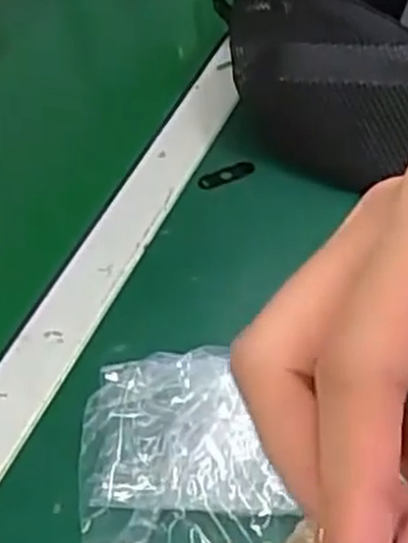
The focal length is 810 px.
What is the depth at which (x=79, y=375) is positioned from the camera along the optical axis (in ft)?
1.49

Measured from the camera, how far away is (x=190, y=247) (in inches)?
20.48

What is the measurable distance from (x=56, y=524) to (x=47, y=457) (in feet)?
0.12

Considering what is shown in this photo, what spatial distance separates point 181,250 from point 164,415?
160mm

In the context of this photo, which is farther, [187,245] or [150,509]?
[187,245]

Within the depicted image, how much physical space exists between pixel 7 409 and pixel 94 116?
471 mm

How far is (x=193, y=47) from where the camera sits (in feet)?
2.75

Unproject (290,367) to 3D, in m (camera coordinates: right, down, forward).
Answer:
(0.020, 0.022, 0.181)

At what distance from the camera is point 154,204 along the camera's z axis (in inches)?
22.01

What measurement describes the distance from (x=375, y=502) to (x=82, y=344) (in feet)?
1.09

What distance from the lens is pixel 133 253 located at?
1.720 ft

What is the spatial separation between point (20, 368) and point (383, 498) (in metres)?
0.34

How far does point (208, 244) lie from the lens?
1.706 feet

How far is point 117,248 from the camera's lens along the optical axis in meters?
0.53

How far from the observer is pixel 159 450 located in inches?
15.01

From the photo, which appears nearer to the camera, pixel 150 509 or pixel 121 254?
pixel 150 509

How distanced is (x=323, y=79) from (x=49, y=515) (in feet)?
1.06

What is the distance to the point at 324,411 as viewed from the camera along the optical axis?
161 millimetres

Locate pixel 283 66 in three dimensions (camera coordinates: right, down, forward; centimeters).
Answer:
(5.4, -13.9, 54.8)

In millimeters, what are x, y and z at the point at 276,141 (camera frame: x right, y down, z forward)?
(50, -89, 558)
